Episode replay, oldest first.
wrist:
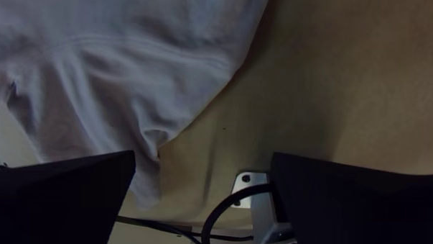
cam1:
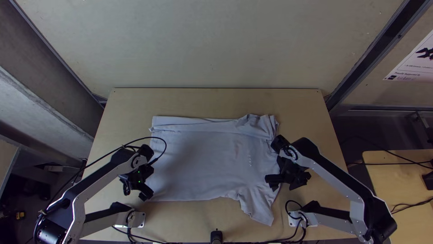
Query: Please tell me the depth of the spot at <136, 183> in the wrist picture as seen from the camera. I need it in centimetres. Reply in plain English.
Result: From the lens, the spot at <136, 183> in the wrist picture is about 19.3 cm away.
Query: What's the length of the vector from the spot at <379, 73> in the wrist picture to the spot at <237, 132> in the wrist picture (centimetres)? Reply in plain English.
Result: The spot at <379, 73> in the wrist picture and the spot at <237, 132> in the wrist picture sit about 12.3 cm from each other.
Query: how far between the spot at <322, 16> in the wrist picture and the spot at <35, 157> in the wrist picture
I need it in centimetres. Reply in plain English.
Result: Measured in 3D, the distance from the spot at <322, 16> in the wrist picture to the spot at <35, 157> in the wrist picture is 29.9 cm.
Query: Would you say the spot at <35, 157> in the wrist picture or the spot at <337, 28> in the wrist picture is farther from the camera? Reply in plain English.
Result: As for the spot at <35, 157> in the wrist picture and the spot at <337, 28> in the wrist picture, the farther away is the spot at <35, 157> in the wrist picture.
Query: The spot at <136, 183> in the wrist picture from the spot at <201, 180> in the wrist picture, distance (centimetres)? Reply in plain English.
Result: The 3D distance between the spot at <136, 183> in the wrist picture and the spot at <201, 180> in the wrist picture comes to 6.1 cm.
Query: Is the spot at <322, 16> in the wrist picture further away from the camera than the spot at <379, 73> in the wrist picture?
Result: No.
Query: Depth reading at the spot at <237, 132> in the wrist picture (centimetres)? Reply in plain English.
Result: The spot at <237, 132> in the wrist picture is at a depth of 19.1 cm.
